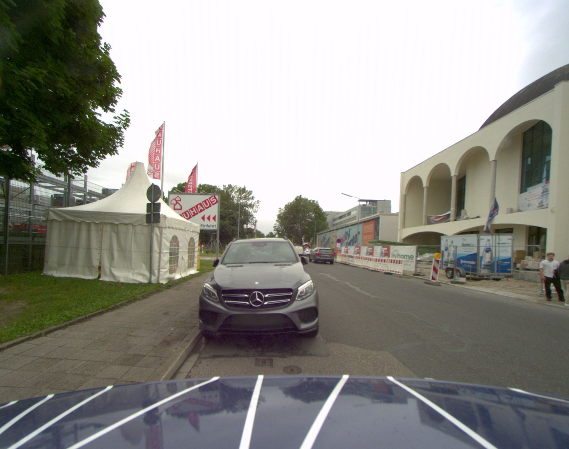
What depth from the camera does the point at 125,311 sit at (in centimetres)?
524

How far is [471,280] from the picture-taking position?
1503 cm

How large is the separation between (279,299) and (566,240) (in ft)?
68.7

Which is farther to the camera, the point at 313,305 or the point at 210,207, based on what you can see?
the point at 210,207

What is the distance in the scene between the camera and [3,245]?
23.7ft

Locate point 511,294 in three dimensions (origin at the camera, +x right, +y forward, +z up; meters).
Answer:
(9.65, 11.54, -3.06)

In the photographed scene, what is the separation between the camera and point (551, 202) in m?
16.8

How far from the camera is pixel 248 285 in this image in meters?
3.72

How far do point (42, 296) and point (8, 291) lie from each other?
1350 millimetres

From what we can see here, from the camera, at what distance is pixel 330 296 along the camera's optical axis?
8260 millimetres

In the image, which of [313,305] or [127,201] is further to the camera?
[127,201]

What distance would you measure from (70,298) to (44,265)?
5.39m

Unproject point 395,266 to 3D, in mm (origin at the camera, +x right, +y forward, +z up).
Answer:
(6904, 16526, -2719)

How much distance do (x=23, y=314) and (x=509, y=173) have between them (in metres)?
29.6

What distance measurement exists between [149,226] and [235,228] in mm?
52577

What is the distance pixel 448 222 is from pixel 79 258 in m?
29.4

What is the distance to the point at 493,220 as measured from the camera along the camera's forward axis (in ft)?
68.4

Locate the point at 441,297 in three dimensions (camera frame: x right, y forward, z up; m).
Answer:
(5.47, 9.25, -2.63)

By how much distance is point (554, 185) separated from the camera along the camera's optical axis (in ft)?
55.2

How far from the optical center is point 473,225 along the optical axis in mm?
22817

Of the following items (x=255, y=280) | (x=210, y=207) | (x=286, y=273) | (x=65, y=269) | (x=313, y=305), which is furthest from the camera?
(x=210, y=207)

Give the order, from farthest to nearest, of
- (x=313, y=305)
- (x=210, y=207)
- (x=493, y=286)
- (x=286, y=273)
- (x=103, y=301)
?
1. (x=210, y=207)
2. (x=493, y=286)
3. (x=103, y=301)
4. (x=286, y=273)
5. (x=313, y=305)

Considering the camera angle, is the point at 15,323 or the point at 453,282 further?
the point at 453,282
